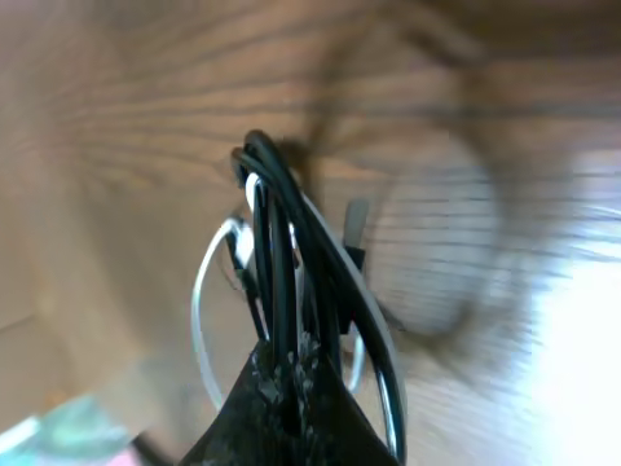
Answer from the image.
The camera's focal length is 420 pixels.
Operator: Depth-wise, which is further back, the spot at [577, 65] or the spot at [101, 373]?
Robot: the spot at [101, 373]
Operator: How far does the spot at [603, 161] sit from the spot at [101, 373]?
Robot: 734 mm
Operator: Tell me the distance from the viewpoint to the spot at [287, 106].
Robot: 175 mm
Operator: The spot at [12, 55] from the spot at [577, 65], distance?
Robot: 489 mm
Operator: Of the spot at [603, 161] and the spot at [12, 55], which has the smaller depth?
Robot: the spot at [603, 161]
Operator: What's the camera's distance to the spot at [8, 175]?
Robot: 613 mm
